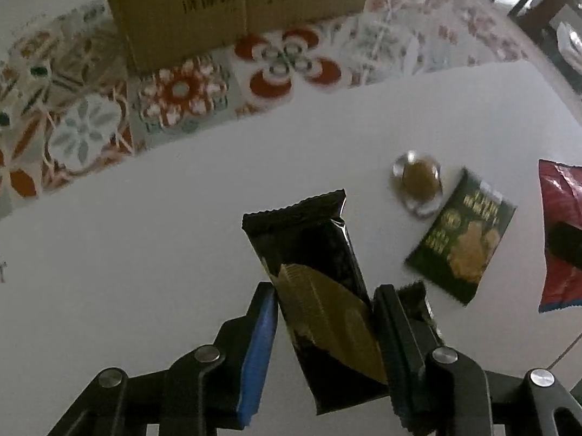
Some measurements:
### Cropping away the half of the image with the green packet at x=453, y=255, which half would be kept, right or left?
left

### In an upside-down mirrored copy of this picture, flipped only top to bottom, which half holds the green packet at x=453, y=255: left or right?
right

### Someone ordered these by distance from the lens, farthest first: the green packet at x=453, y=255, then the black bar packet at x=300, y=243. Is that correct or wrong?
correct

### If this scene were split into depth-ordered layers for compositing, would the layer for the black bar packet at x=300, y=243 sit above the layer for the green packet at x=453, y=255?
yes

